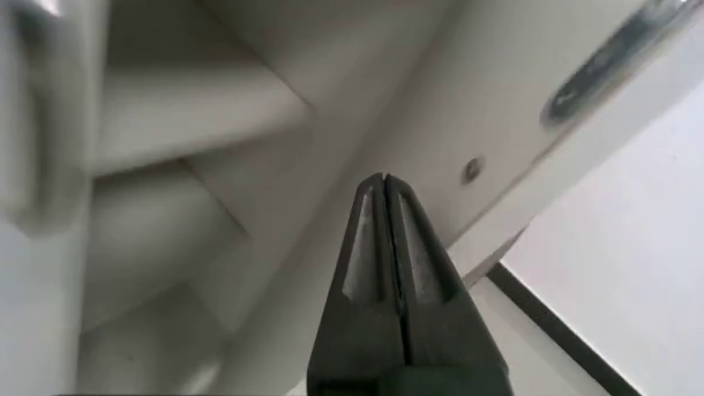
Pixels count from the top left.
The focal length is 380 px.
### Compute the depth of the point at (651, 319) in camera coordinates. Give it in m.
1.059

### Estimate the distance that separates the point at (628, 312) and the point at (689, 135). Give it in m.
0.524

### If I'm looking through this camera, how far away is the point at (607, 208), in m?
1.018

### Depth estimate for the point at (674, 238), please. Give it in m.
0.966

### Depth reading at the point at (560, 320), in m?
1.188

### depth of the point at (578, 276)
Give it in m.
1.119

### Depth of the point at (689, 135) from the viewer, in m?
0.881

